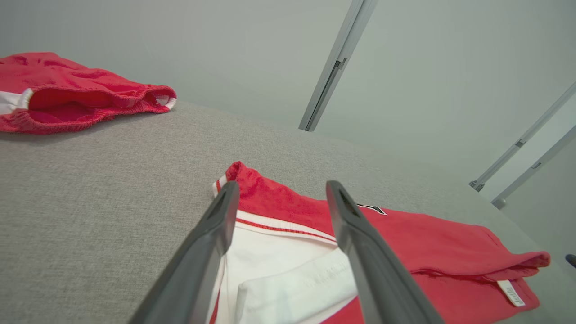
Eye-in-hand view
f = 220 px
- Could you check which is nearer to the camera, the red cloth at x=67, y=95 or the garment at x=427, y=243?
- The red cloth
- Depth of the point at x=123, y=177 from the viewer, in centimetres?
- Roughly 21.0 cm
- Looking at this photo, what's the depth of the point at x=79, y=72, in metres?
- Roughly 0.305 m
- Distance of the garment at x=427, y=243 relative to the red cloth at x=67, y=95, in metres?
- Roughly 0.451 m
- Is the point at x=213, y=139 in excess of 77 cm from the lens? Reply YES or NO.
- NO
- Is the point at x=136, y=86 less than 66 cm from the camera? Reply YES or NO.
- YES
